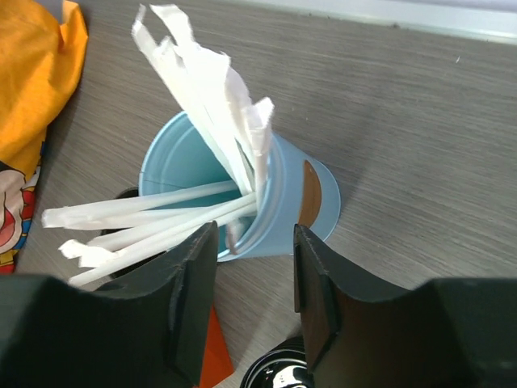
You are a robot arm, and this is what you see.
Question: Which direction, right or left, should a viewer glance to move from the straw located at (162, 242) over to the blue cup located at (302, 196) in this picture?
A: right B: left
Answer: A

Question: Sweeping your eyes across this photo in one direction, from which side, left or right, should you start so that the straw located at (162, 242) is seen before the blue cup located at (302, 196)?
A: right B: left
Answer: B

